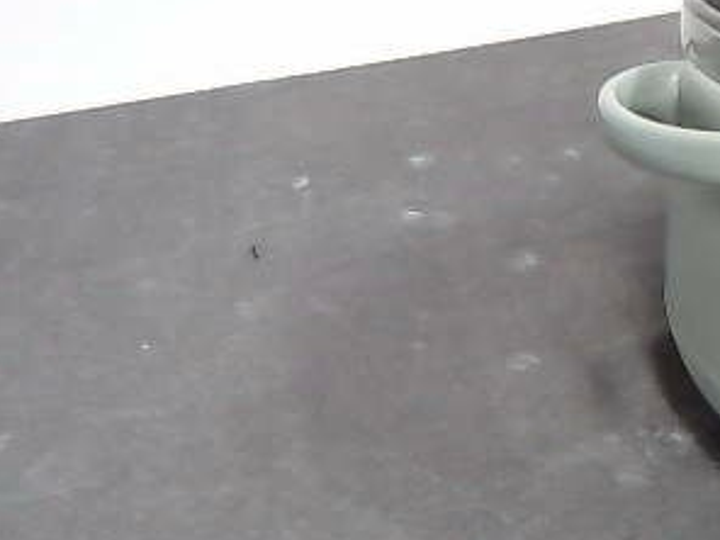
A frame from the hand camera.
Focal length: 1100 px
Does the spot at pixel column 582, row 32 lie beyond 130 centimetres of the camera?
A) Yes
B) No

B)

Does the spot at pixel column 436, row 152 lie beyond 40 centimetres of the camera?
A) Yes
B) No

A)

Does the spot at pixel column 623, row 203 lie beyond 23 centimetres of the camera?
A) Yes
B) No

A)

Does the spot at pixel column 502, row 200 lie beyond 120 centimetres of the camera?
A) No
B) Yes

A)

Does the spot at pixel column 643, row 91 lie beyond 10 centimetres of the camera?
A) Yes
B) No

A)

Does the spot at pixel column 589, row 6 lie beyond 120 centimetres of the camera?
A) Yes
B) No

B)

